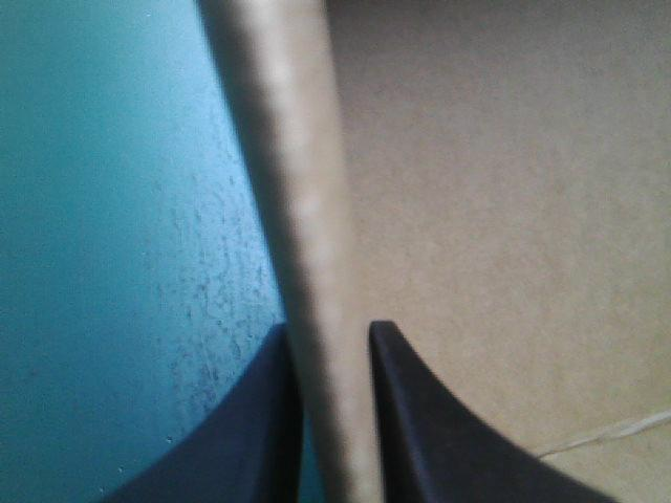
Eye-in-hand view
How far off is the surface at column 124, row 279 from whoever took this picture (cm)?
35

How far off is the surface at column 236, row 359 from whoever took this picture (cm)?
34

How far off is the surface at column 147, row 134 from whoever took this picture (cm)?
40

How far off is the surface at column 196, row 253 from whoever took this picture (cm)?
37

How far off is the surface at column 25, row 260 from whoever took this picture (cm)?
35

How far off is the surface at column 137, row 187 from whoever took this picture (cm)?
38

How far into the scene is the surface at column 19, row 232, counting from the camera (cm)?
36

